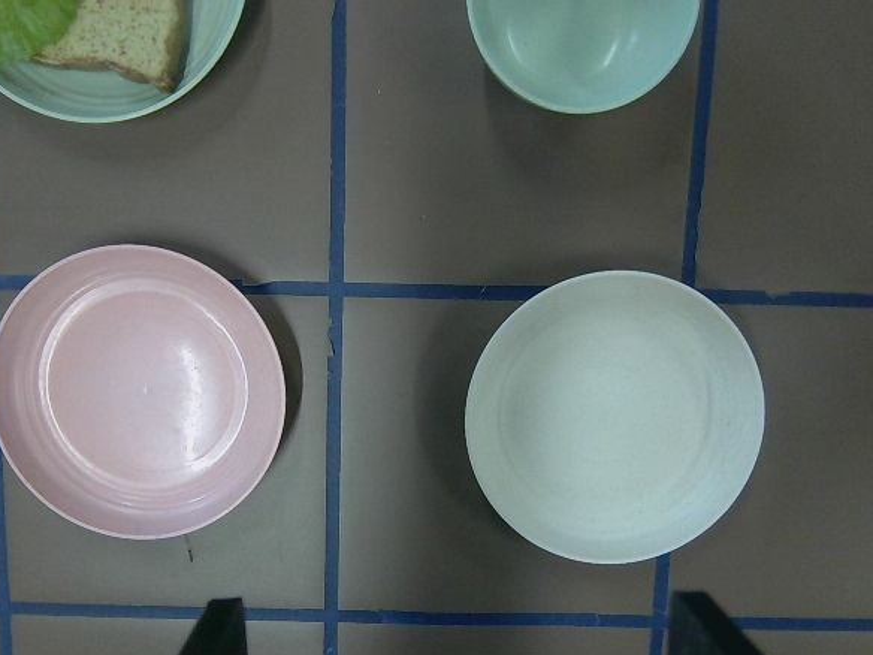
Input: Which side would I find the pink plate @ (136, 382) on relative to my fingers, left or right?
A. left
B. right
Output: A.
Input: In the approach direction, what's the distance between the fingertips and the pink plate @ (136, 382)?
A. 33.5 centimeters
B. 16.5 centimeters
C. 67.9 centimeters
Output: A.
